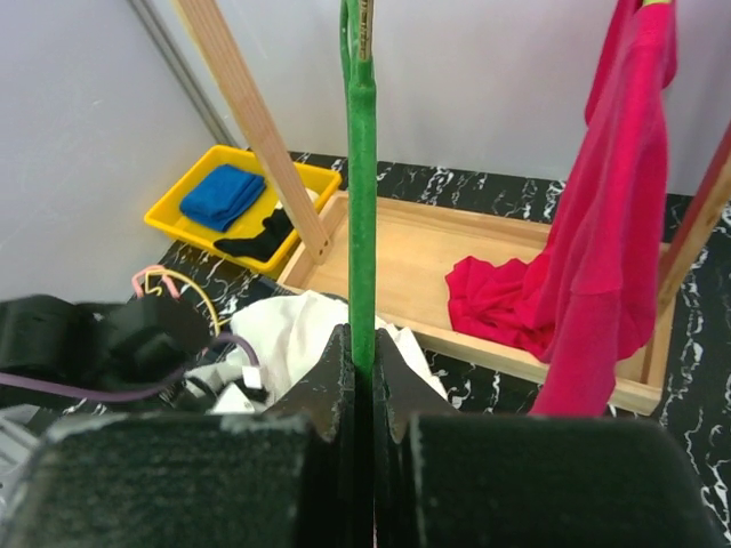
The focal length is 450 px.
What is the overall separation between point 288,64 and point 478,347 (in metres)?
0.619

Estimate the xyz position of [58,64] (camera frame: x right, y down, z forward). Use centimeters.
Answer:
(-52.9, -36.5, 75.1)

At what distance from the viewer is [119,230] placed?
35.92 inches

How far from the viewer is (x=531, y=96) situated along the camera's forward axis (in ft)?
2.255

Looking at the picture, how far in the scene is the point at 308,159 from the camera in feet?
3.324

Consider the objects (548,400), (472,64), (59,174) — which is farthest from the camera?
(59,174)

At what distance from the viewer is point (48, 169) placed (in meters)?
0.773

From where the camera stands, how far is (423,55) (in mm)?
702

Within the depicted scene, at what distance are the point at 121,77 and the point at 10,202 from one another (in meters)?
0.308

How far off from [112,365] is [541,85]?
664 millimetres

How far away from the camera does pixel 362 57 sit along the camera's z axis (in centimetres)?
9.7

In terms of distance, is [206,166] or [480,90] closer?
[480,90]

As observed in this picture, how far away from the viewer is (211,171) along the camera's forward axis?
40.01 inches

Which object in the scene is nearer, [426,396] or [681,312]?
[426,396]

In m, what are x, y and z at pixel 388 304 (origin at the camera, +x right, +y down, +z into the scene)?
(0.031, 0.041, 0.730)

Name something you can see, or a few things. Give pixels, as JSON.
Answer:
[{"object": "green hanger", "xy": [362, 206]}]

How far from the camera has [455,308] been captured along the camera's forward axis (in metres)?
0.675

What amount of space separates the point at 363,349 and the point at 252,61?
88.9 centimetres
